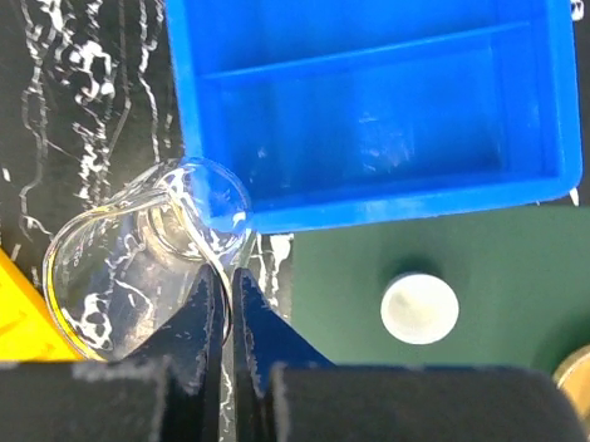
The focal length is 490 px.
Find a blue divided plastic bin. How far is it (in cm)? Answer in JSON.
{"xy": [374, 57], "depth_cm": 28.8}
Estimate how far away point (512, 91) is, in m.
0.290
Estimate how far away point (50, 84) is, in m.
0.372
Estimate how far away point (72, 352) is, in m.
0.383
